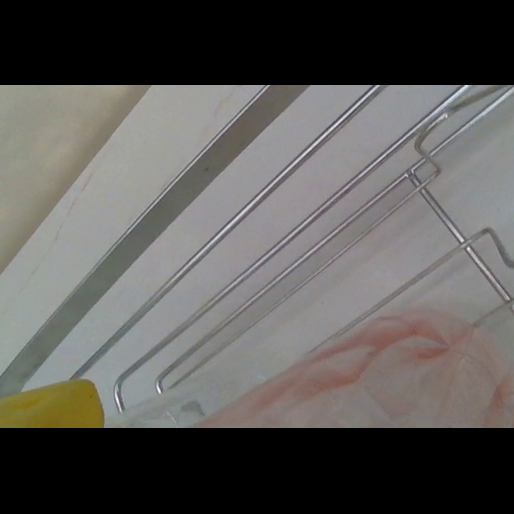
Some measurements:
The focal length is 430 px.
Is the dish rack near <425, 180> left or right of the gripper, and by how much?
2.2 in right

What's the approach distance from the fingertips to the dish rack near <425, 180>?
Approximately 5.3 in

